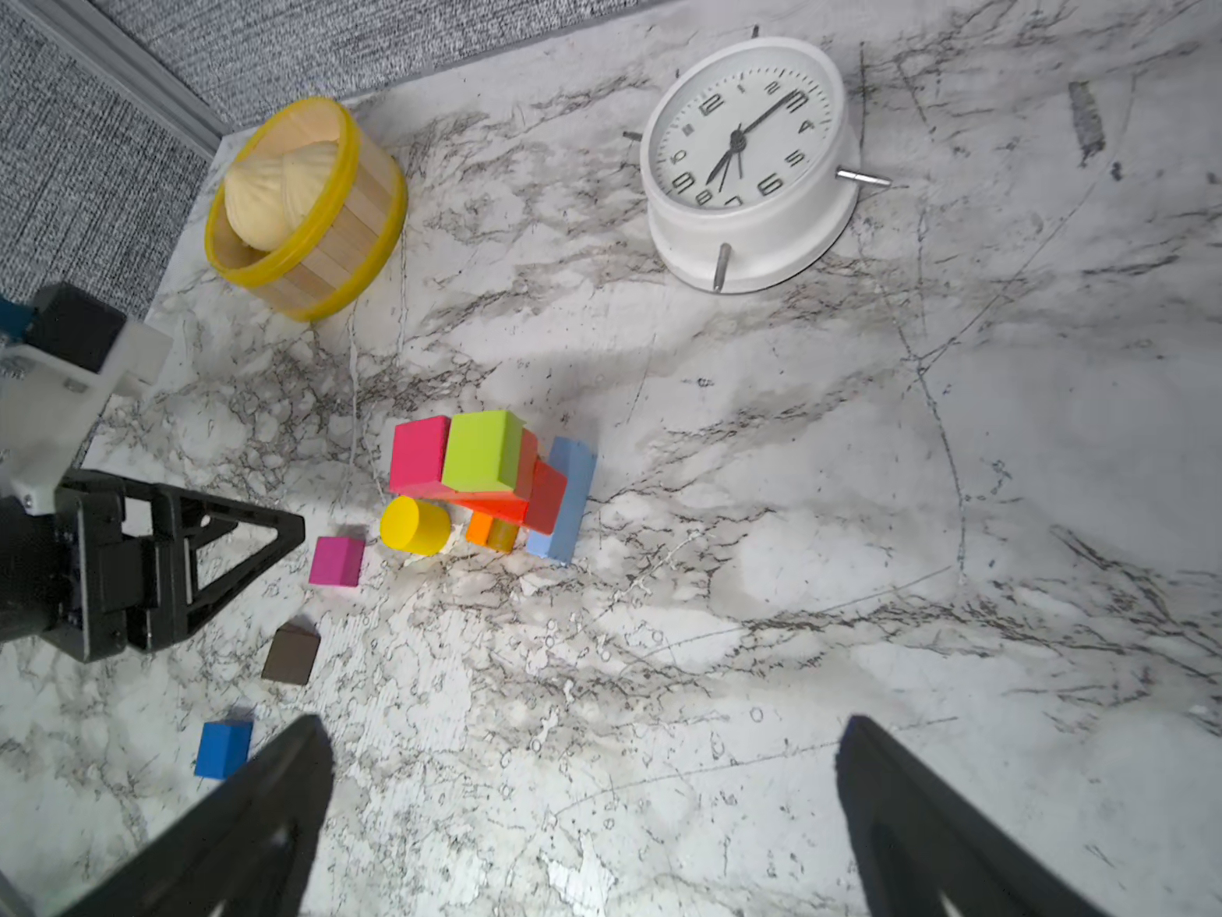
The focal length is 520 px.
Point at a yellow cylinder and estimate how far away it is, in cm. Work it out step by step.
Location: (413, 524)
Edge pixels: (382, 518), (449, 535)
Apparent size = √((449 - 382)² + (535 - 518)²) = 69 px
Real size ≈ 4.0 cm
Depth = focal length · real size / apparent size = 520 · 4.0 / 69 = 30.1 cm
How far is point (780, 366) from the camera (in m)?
0.271
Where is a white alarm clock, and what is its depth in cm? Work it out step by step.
Location: (750, 141)
Edge pixels: (703, 60), (797, 272)
Apparent size = √((797 - 703)² + (272 - 60)²) = 232 px
Real size ≈ 11.9 cm
Depth = focal length · real size / apparent size = 520 · 11.9 / 232 = 26.7 cm
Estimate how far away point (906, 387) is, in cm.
24.3
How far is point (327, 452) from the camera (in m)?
0.399
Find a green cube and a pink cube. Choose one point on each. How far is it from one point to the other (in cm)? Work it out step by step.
Green cube: pixel (480, 469), depth ≈ 22.1 cm
Pink cube: pixel (418, 456), depth ≈ 23.6 cm
Offset across the image ≈ 3.2 cm
Depth offset = 23.6 - 22.1 = 1.5 cm
Distance = √(offset across the image² + depth offset²) = √(3.2² + 1.5²) = 3.5 cm
